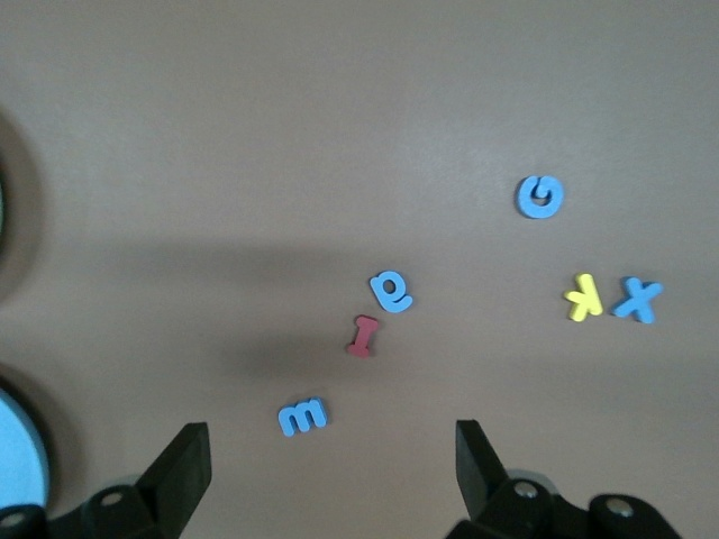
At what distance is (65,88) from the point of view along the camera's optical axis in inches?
13.07

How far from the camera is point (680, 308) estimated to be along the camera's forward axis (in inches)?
12.91

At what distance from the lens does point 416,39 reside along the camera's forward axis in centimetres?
31.3

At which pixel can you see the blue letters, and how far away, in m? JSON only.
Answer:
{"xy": [391, 292], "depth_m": 0.335}

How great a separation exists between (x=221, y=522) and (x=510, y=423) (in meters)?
0.26

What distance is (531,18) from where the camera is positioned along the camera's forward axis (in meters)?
0.31

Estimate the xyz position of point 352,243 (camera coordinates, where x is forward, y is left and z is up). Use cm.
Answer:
(33.5, 0.8, 2.2)

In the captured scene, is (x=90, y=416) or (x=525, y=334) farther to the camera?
(x=90, y=416)

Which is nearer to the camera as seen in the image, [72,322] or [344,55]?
[344,55]

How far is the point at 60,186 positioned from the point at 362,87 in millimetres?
251

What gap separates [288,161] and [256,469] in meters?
0.26

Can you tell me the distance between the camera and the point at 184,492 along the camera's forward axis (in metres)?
0.13

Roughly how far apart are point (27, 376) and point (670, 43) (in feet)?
1.85

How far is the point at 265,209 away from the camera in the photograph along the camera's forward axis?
1.100ft

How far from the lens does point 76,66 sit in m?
0.33

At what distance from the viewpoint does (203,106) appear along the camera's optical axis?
0.33 metres

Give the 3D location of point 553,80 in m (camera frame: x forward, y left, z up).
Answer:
(0.312, -0.138, 0.138)
